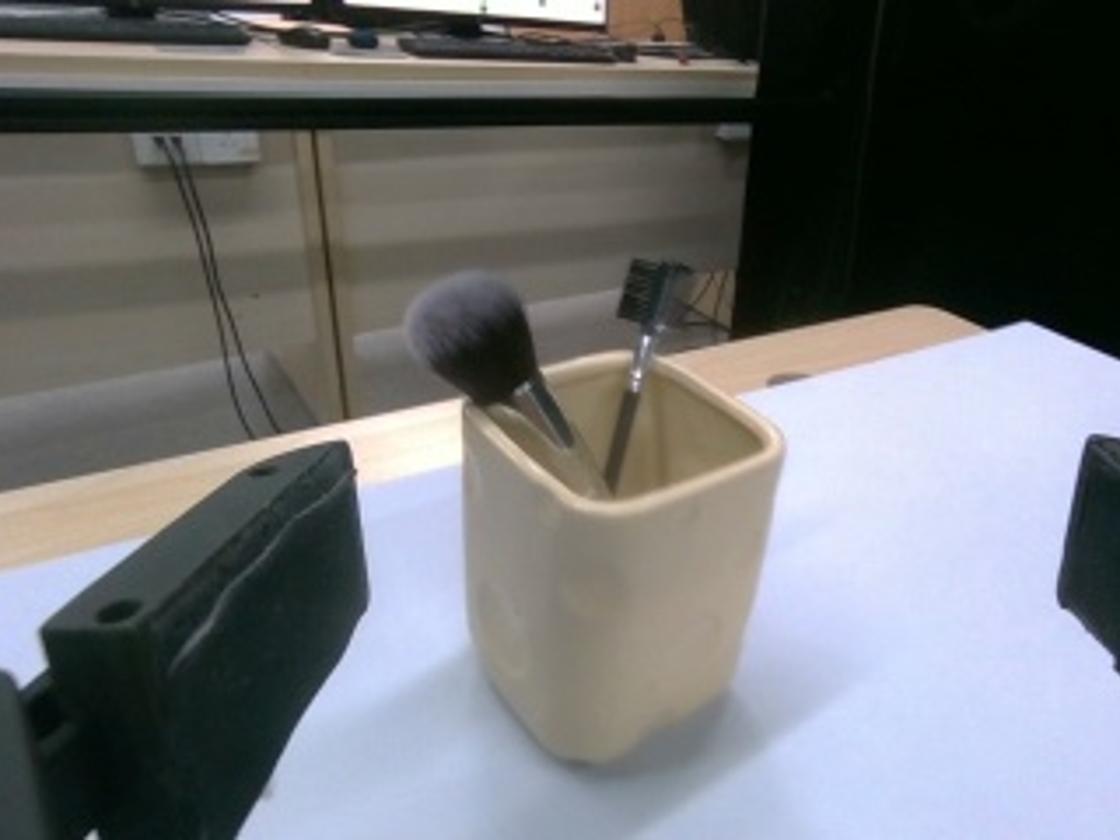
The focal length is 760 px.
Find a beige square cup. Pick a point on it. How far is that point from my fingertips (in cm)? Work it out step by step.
Where the fingertips would meet: pixel (703, 470), depth ≈ 11.4 cm
Beige square cup: pixel (607, 579), depth ≈ 20.3 cm
Ahead = object depth − fingertip depth = 20.3 − 11.4 = 8.9 cm
Right of the fingertips ≈ -1.8 cm
Down from the fingertips ≈ 3.5 cm
Straight-line distance = √(ahead² + right² + down²) = √(8.9² + (-1.8)² + 3.5²) = 9.7 cm
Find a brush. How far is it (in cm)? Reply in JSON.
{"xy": [470, 334], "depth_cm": 20.9}
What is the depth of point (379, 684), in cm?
27.1
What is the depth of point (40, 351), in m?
1.161
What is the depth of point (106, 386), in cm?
147.5
